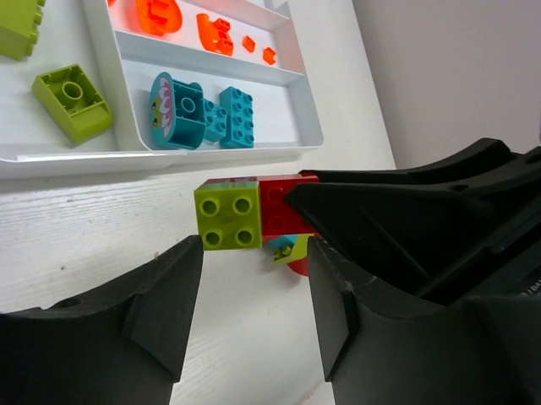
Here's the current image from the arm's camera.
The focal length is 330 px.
[request] Suppose a robot drags the white tray @ column 172, row 55 a little to the left. Relative to the image, is that away from the centre or toward the centre?
A) away from the centre
B) toward the centre
[reply] A
[request] With the camera turning leftward, would whatever is at the centre of the current view leave the shot later or earlier than the white tray @ column 172, row 55?
A) earlier
B) later
[reply] A
